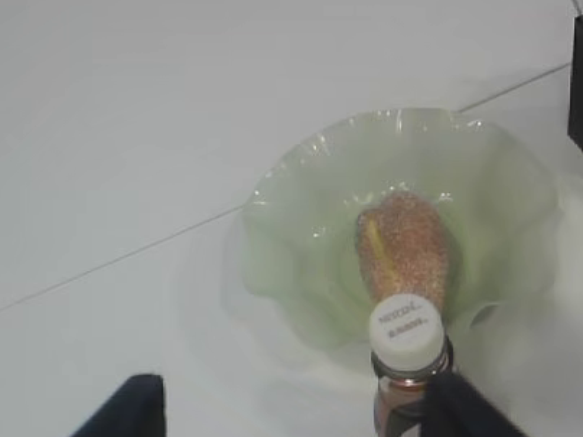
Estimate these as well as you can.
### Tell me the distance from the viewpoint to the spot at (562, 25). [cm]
65.7 centimetres

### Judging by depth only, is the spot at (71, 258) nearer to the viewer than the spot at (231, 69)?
Yes

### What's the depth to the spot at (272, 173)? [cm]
54.8 centimetres

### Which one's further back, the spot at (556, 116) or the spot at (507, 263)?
The spot at (556, 116)

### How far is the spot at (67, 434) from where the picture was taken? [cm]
51.0 centimetres

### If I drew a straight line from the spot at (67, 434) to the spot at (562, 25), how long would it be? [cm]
54.5 centimetres

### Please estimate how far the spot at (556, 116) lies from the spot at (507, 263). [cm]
16.8 centimetres

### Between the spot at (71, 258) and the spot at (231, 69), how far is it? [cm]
26.1 centimetres

